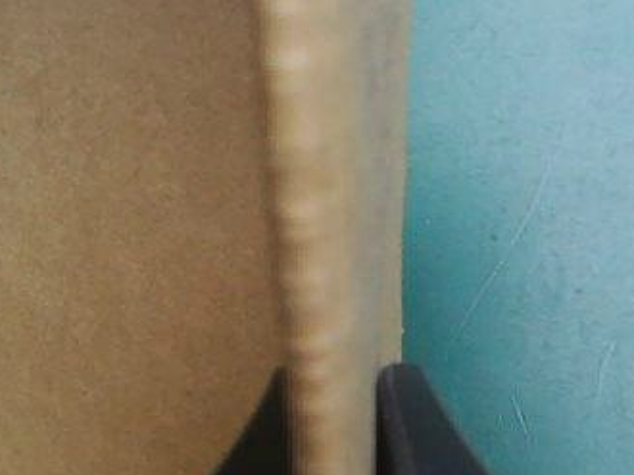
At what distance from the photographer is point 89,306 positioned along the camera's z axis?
174mm

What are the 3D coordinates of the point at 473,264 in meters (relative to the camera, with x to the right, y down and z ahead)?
(0.051, 0.009, 0.309)

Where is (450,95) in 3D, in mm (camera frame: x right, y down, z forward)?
(46, -49, 324)

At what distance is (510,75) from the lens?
32.0 cm

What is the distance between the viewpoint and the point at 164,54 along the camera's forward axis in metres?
0.159

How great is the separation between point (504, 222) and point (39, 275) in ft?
0.577

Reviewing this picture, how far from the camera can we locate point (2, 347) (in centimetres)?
18.0

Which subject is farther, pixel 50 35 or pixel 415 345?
pixel 415 345

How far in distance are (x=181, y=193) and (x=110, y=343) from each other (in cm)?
3.2

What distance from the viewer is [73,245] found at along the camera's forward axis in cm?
17.2

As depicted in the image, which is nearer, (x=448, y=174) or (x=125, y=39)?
(x=125, y=39)

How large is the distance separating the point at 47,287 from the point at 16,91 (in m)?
0.036

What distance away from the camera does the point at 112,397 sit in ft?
0.587

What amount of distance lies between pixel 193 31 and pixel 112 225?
38mm

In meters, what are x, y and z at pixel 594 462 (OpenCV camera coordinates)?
(0.084, 0.067, 0.289)

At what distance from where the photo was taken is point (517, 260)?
12.06 inches

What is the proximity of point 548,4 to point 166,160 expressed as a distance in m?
0.203

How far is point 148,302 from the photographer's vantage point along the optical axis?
172 mm

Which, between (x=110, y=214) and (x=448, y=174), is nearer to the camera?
(x=110, y=214)

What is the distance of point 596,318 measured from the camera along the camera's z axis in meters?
0.297
